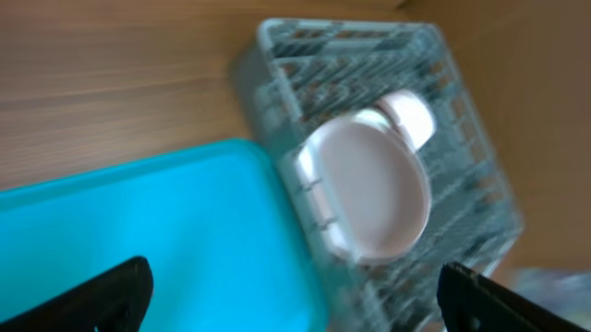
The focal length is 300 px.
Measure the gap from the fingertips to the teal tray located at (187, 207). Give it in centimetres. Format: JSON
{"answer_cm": 29.8}
